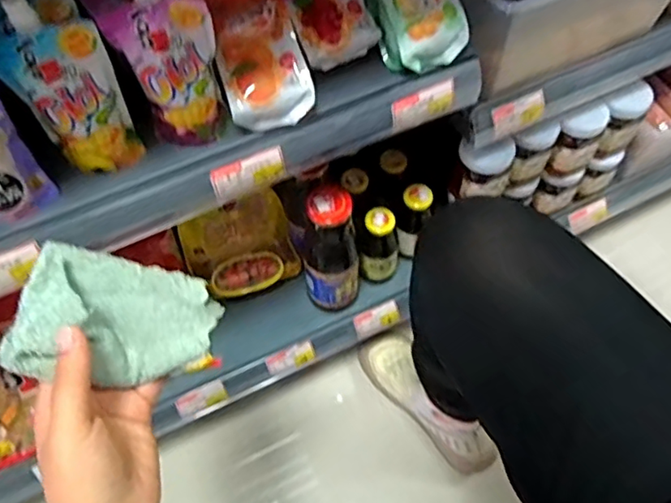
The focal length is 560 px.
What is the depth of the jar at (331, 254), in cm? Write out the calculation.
Endpoints: (322, 184), (336, 311)
Actual size ~ 17.3 cm
Size in the image = sqrt((336 - 322)**2 + (311 - 184)**2) = 128 px
Distance = focal length * actual size / size in the image = 560 * 17.3 / 128 = 75.7 cm
